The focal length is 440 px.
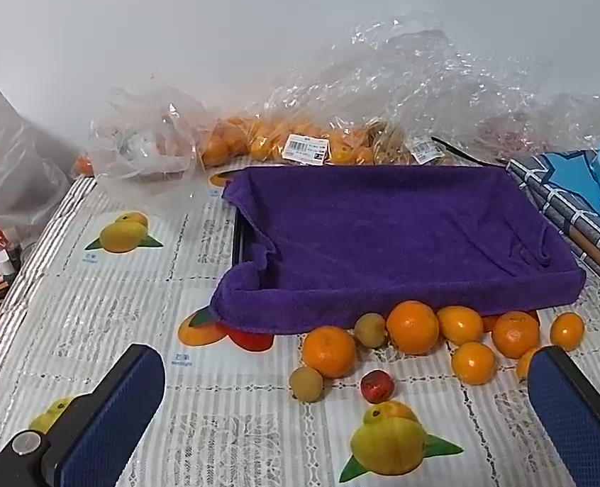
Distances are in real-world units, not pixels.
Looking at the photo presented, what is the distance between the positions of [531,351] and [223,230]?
1.085 feet

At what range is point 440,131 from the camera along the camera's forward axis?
58.2 cm

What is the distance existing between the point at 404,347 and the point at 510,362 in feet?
0.322

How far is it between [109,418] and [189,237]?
388mm

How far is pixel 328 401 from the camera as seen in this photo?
310 mm

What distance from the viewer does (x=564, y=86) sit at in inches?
24.30

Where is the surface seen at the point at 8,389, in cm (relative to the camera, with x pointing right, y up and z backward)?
(-25.3, -12.6, -29.7)

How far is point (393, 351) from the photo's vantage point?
347mm

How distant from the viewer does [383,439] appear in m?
0.282

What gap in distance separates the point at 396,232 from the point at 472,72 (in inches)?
12.65

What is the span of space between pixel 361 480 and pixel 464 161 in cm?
43.8

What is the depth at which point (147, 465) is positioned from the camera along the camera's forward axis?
0.263 m

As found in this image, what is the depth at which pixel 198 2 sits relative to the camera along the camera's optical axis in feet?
1.793

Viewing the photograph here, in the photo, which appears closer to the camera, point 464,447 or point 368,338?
point 464,447

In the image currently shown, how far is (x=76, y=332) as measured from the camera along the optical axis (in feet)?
1.166

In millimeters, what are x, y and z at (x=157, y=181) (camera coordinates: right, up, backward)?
(-182, 76, -531)

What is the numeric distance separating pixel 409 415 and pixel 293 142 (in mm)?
392

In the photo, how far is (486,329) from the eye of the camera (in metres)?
0.360

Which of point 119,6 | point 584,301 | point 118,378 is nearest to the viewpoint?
point 118,378

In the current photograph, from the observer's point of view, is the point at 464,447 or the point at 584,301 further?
the point at 584,301

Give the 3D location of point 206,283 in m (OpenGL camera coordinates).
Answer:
(-0.090, -0.038, -0.408)

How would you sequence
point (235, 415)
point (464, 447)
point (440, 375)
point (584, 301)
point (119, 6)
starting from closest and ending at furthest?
point (464, 447) → point (235, 415) → point (440, 375) → point (584, 301) → point (119, 6)
